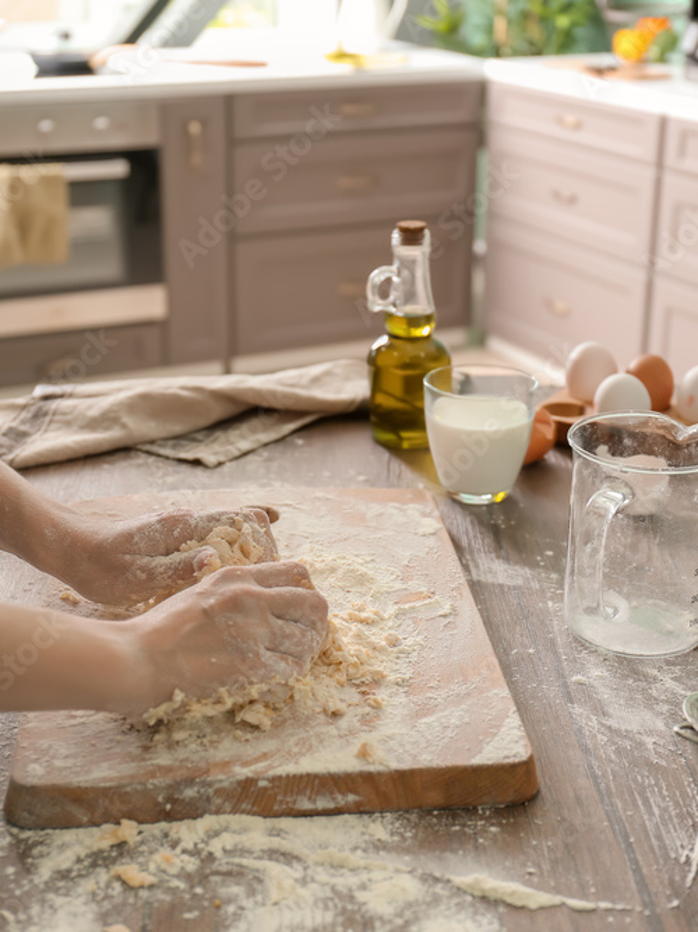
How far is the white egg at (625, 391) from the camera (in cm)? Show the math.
Edges: (593, 398), (650, 398)
Real span ≈ 5.9 cm
Apparent span = 650 - 593 = 57 px
Focal length ≈ 1210 px
Distance from the camera = focal length × real span / apparent span = 1210 × 5.9 / 57 = 125.2 cm
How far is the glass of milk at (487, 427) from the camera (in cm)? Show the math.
Edges: (480, 365), (480, 504)
Real span ≈ 13.3 cm
Apparent span = 504 - 365 = 139 px
Distance from the camera = focal length × real span / apparent span = 1210 × 13.3 / 139 = 115.8 cm
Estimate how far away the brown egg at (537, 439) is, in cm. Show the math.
Edges: (545, 406), (531, 463)
Real span ≈ 6.0 cm
Apparent span = √((545 - 531)² + (463 - 406)²) = 59 px
Distance from the camera = focal length × real span / apparent span = 1210 × 6.0 / 59 = 123.1 cm
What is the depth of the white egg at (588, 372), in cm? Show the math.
Edges: (606, 348), (569, 394)
Real span ≈ 6.5 cm
Apparent span = √((606 - 569)² + (394 - 348)²) = 59 px
Distance from the camera = focal length × real span / apparent span = 1210 × 6.5 / 59 = 133.3 cm
